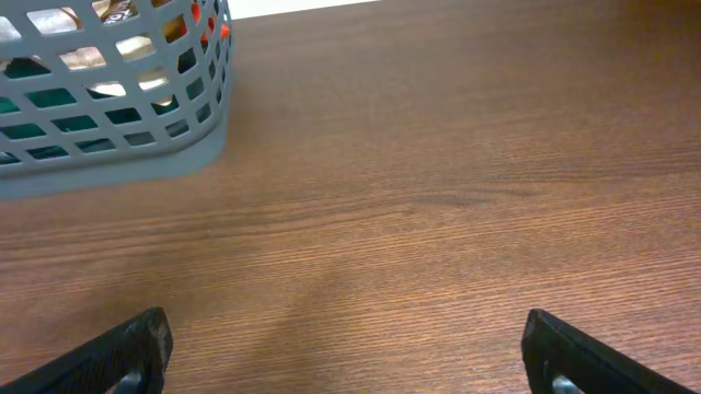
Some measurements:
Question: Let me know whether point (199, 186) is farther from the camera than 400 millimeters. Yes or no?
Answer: No

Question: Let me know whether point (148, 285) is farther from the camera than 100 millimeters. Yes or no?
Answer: Yes

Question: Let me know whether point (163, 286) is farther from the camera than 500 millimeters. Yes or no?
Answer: No

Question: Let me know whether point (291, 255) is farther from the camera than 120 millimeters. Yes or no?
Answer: Yes

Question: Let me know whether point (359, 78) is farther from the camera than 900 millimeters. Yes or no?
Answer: No

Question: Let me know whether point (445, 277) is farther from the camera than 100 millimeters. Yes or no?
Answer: Yes

